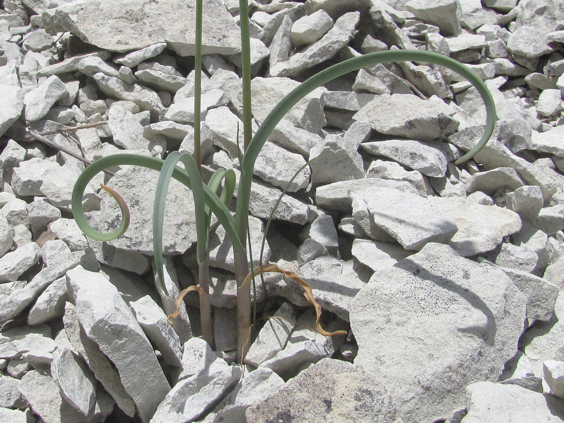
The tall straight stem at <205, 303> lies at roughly 410 mm from the camera.
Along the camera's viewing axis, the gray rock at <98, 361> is 386 mm out.
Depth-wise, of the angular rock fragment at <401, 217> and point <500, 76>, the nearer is the angular rock fragment at <401, 217>.
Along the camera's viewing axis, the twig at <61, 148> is 506 mm out.
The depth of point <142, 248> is 429 mm.
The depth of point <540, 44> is 659 mm.
